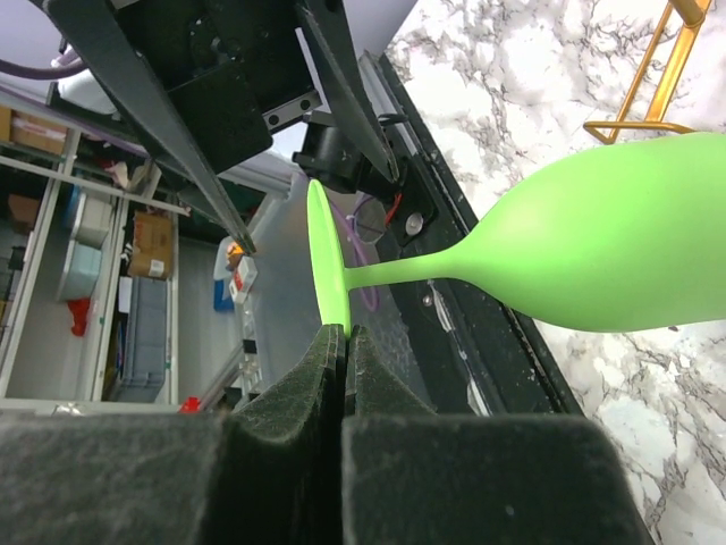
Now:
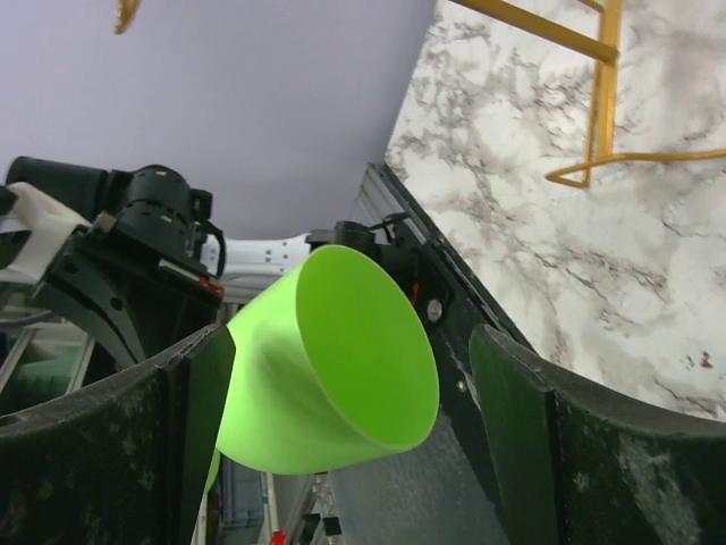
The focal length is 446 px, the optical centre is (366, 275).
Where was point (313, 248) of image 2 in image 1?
[309, 134]
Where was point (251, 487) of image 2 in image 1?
[154, 352]
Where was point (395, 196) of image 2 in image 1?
[389, 96]
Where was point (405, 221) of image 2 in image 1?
[397, 126]
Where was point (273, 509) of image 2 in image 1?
[175, 376]
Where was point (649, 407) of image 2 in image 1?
on the gripper
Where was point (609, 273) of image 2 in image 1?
hidden
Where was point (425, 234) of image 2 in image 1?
[417, 145]
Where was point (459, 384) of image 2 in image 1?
[425, 298]
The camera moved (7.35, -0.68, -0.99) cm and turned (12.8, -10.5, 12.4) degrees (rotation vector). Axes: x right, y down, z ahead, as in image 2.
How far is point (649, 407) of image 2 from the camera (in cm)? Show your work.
Same point in image 1: it moves with the camera, so can't triangulate
Depth by eye ~ 7.6 cm
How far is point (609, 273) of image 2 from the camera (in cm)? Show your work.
Same point in image 1: hidden, so can't triangulate
Depth by eye ~ 33.8 cm
